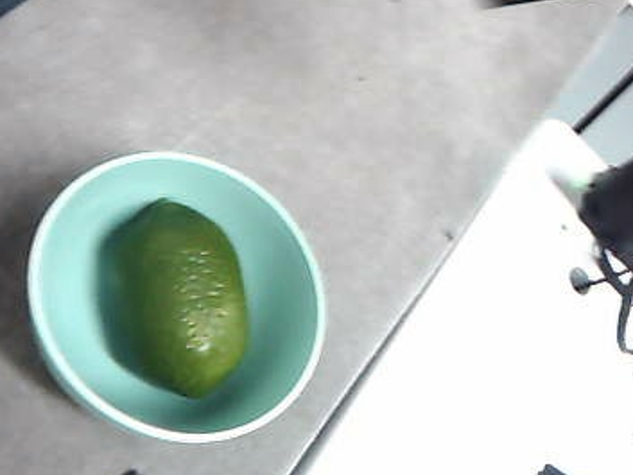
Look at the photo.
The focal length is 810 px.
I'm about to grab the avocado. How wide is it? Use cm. roughly 4.8 centimeters
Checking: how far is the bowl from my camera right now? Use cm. roughly 31.6 centimeters
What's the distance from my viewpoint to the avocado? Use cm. roughly 32.6 centimeters
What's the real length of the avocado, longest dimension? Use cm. roughly 8.2 centimeters
